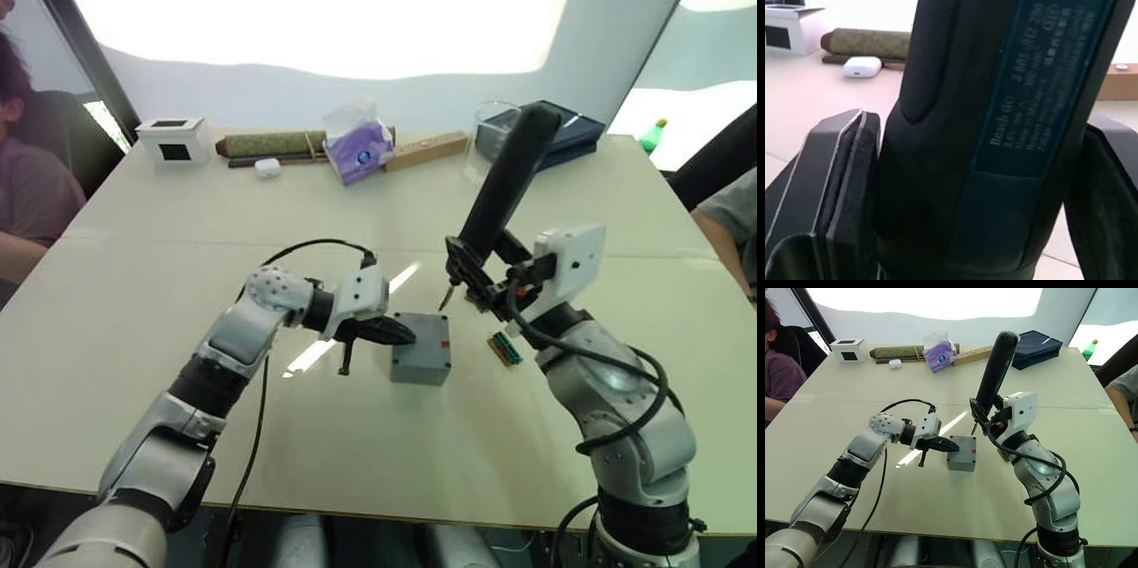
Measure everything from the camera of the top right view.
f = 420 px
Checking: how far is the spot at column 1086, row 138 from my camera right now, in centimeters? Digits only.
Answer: 7.8
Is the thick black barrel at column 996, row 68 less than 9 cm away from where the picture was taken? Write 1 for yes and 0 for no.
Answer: 1
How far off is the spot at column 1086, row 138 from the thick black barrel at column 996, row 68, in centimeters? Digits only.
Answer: 2.6
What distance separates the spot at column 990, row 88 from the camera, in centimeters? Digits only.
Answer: 6.3
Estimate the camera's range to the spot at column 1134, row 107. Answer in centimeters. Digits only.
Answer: 48.6
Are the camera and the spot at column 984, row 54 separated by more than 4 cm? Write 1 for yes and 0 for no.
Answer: 1
